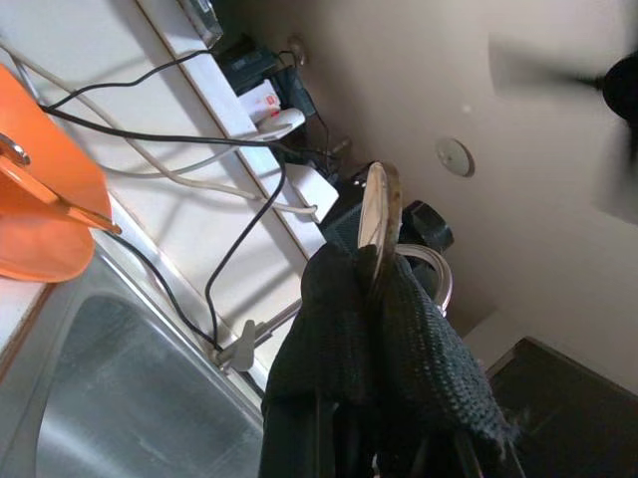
Operator: hey which is further back, pixel 109,293 or pixel 185,341
Robot: Pixel 185,341
Operator: How much distance lies between pixel 104,322 and pixel 185,341, point to point? A rough figure will do.
Robot: 11 cm
Operator: Give me the depth of pixel 191,230. A rough figure will do.
Robot: 56 cm
Operator: please estimate depth for pixel 26,119
A rough figure will do.
Robot: 34 cm
Operator: From this vantage point, how far off is pixel 62,45? A rough figure will do.
Robot: 43 cm
Operator: Please tell me the depth of pixel 104,322 as seen from the camera. A rough figure will do.
Robot: 42 cm
Operator: In this image, is pixel 81,182 over 21 cm away from the camera?
Robot: Yep
Operator: Tell me the distance between pixel 109,293 and pixel 26,119. A rough figure will do.
Robot: 17 cm
